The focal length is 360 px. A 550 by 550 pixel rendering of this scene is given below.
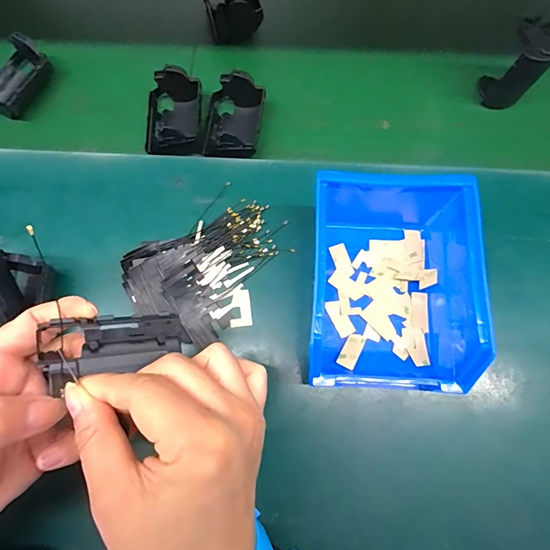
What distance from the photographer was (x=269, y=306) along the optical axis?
0.974 ft

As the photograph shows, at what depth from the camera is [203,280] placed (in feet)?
0.964

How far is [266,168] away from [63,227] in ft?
0.616

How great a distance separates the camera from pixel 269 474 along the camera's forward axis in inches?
10.39

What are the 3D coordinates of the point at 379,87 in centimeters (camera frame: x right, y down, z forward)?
(10.2, -18.3, 35.6)

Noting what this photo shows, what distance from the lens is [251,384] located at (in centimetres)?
19.7

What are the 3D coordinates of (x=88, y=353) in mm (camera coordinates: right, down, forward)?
(-94, 40, 185)

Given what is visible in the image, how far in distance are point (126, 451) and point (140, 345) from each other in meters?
0.061

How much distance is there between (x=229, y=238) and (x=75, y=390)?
17.3cm

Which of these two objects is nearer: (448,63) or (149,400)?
(149,400)

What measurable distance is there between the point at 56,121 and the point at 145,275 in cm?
24.2

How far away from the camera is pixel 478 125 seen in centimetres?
35.2

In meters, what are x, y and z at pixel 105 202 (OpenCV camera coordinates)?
(-0.151, -0.065, 0.326)

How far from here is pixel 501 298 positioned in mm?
288

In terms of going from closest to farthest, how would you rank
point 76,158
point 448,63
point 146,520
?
1. point 146,520
2. point 76,158
3. point 448,63

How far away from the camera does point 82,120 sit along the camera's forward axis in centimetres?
40.0

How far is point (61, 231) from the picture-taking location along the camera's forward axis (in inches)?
12.67

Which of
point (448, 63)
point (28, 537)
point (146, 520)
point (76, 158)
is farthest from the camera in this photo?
point (448, 63)

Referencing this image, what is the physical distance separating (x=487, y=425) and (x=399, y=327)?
0.094 meters

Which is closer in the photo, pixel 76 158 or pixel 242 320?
pixel 242 320

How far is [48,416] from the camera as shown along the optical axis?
0.164 m

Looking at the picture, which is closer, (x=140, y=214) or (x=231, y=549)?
(x=231, y=549)

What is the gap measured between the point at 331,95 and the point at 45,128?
304 millimetres
